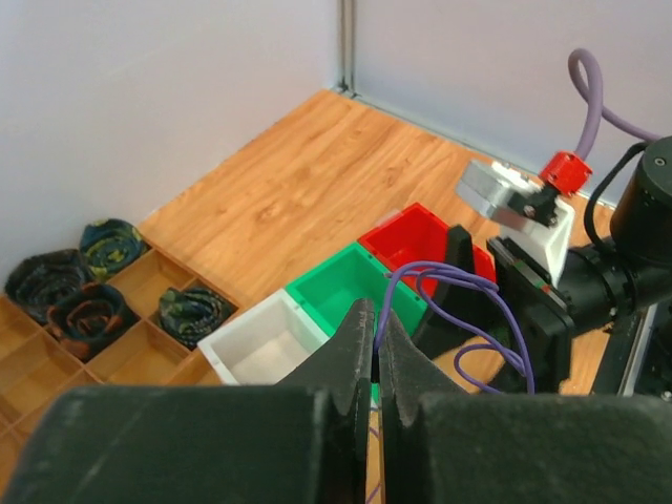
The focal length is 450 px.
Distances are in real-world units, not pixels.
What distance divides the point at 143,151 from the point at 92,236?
0.476ft

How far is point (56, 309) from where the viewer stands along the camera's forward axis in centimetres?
56.9

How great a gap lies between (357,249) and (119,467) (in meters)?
0.58

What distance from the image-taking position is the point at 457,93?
2.967 ft

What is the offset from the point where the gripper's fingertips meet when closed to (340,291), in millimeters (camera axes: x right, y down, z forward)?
(-5, 37, 512)

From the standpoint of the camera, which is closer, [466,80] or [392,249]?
[392,249]

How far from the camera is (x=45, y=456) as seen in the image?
3.3 cm

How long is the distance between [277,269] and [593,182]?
0.62 m

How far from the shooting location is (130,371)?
1.932ft

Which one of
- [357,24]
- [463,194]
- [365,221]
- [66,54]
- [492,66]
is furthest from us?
[357,24]

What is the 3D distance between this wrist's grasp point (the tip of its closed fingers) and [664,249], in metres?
0.21

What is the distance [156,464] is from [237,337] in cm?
54.5

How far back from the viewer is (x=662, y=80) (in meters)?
0.66

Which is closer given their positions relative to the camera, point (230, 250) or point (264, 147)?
point (230, 250)

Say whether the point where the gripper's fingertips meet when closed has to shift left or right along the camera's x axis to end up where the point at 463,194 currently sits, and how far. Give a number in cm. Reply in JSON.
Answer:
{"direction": "right", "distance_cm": 6.1}

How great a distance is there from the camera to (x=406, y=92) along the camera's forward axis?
0.98 meters

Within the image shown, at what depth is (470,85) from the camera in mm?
873

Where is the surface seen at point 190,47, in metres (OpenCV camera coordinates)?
(-0.213, -0.302, 0.691)

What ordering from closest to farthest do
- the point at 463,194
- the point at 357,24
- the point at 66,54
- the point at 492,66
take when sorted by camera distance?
the point at 463,194 < the point at 66,54 < the point at 492,66 < the point at 357,24

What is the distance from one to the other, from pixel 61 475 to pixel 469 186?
0.816ft

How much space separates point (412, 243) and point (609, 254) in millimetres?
427

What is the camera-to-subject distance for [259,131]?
0.90 meters

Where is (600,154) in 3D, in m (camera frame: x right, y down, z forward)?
(0.491, -0.181, 0.799)

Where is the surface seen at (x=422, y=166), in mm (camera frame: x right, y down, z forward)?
(163, -160, 840)

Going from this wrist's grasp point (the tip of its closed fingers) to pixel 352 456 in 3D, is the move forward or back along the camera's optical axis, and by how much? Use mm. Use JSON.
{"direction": "back", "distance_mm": 96}

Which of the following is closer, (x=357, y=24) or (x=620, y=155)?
(x=620, y=155)

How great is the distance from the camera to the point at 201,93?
29.32 inches
